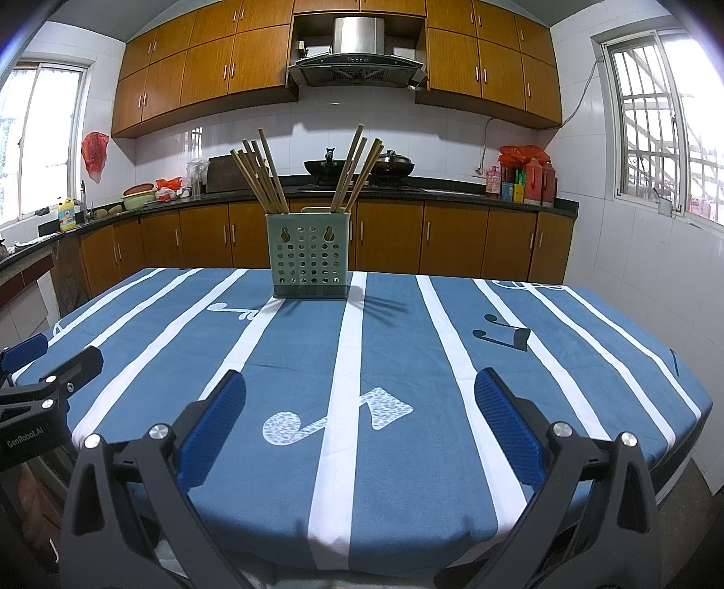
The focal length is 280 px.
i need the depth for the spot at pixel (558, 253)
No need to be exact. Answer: About 1.6 meters.
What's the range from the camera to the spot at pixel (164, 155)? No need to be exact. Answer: The depth is 1.8 meters.
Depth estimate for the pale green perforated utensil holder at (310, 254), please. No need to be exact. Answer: I'd estimate 0.4 meters.
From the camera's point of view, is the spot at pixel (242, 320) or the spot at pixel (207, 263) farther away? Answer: The spot at pixel (207, 263) is further away.
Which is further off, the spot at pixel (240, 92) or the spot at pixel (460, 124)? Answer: Probably the spot at pixel (460, 124).
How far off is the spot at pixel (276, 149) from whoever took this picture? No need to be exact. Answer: I'd estimate 1.9 meters.
